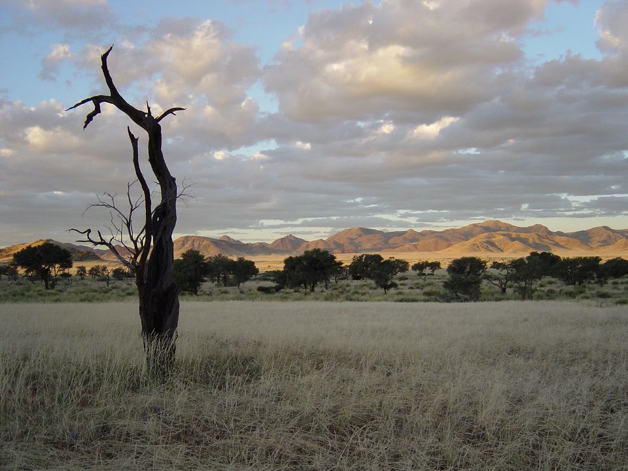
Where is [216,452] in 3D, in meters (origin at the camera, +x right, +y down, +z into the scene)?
(-1.08, 2.38, 5.09)

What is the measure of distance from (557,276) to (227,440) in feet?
179

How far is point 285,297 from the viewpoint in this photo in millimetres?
37750

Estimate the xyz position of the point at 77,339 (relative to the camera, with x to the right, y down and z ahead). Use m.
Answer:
(-5.46, 2.39, 10.69)

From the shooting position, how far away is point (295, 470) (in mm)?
4871

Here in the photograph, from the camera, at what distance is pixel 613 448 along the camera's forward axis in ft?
17.8

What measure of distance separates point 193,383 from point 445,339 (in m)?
7.09

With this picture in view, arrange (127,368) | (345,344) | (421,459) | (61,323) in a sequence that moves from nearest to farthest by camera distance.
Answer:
1. (421,459)
2. (127,368)
3. (345,344)
4. (61,323)

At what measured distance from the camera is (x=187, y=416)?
233 inches

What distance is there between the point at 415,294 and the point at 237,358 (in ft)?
112

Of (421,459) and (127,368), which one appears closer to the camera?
(421,459)

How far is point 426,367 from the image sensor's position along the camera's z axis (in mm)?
8508

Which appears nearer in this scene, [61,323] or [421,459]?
[421,459]

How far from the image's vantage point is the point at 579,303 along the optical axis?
2706 centimetres

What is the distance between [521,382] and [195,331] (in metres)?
7.77

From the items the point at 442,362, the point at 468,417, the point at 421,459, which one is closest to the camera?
the point at 421,459

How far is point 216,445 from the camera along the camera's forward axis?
17.2 ft

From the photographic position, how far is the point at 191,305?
2472 cm

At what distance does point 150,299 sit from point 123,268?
53.9 m

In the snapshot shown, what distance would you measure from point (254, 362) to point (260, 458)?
3.75m

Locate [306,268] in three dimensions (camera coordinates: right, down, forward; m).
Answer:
(-0.76, 3.32, 46.56)

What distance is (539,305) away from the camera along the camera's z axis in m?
24.7

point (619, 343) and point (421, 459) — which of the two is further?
point (619, 343)
